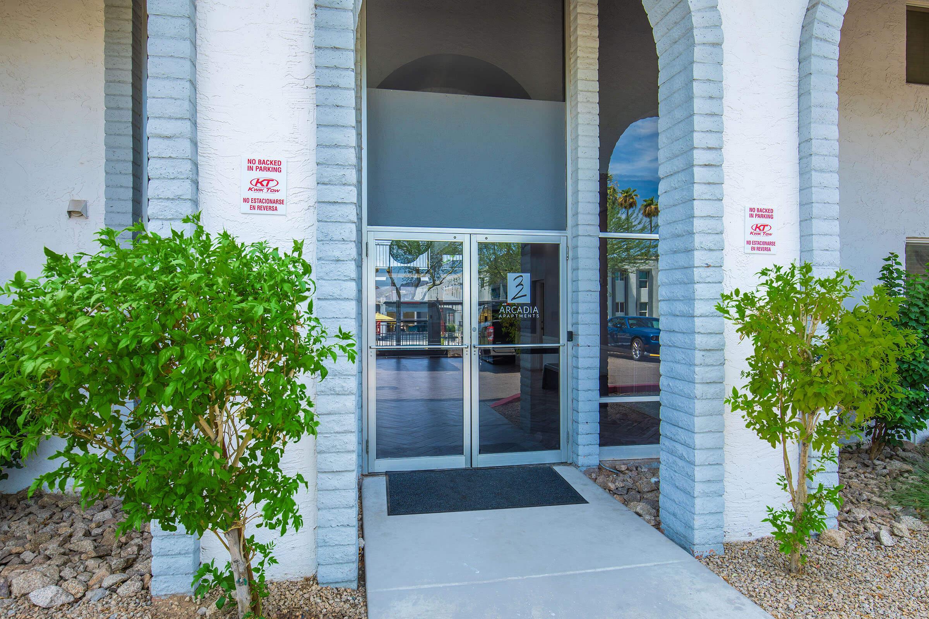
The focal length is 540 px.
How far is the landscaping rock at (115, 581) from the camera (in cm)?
322.7
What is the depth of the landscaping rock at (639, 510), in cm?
426.6
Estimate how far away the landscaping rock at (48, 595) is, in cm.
305.3
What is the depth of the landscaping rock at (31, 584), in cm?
318.2
